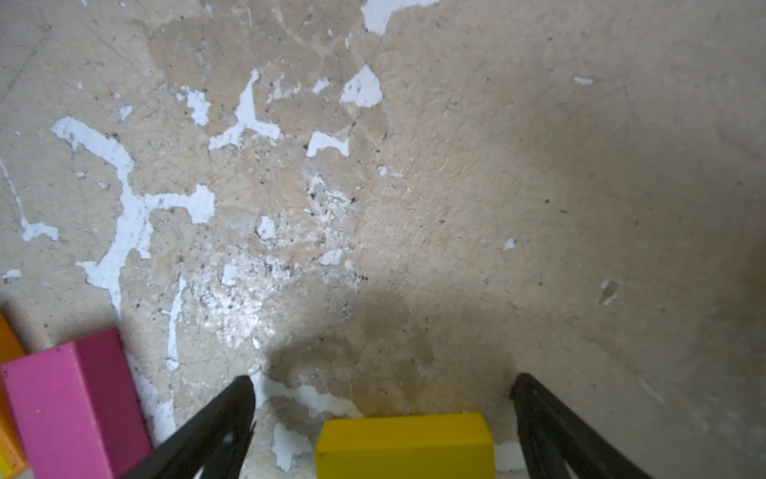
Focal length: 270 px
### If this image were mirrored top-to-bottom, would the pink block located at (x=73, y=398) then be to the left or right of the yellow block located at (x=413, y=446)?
left

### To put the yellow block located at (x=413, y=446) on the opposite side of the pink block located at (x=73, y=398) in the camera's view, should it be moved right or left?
left

